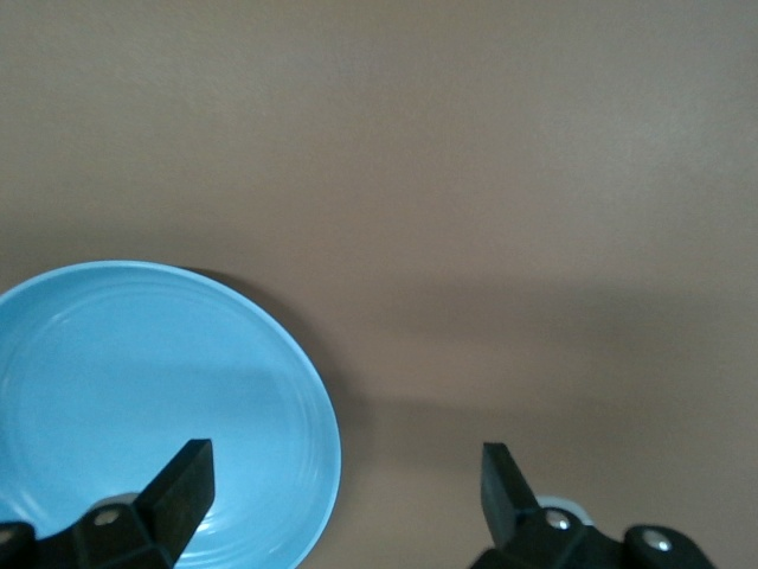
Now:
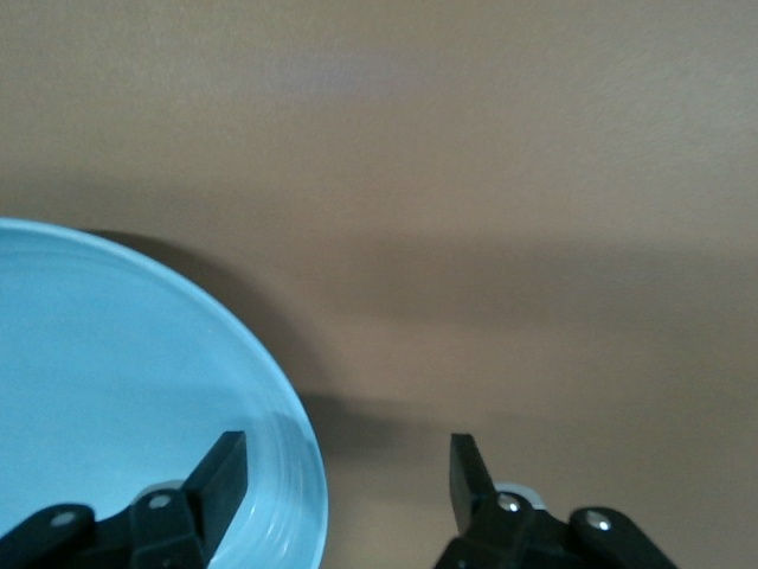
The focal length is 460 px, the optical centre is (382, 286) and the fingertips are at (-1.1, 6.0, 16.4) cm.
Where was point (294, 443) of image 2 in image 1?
[317, 418]
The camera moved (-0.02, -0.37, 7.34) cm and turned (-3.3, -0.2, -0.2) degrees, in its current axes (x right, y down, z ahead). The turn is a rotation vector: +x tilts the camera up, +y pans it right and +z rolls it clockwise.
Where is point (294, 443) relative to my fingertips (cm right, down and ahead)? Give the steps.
Same point in image 1: (317, 418)
Lens distortion: small
Corrected for the turn = (317, 418) rotated by (3.3, 0.2, 0.2) degrees = (319, 389)
Disparity in y = 389 - 443 = -54 px
Pixels from centre = 389 - 286 = 103 px
Depth = (focal length × move down - pixels from centre × move ahead) / disparity = (460 × (-0.37) - 103 × 7.34) / (-54) = (-170.2 - 756.02) / (-54) = -926.22 / (-54) = 17.2 cm
Right of the camera = (x - centre x) × depth / focal length = (294 - 382) × 17.2 / 460 = -3.3 cm
Down from the camera = (y - centre y) × depth / focal length = (443 - 286) × 17.2 / 460 = 5.9 cm
Offset = (right, down, depth) - fingertips = (-3.3, 5.9, 17.2) - (-1.1, 6.0, 16.4) = (-2.2, -0.1, 0.8) cm
Between the fingers? maybe
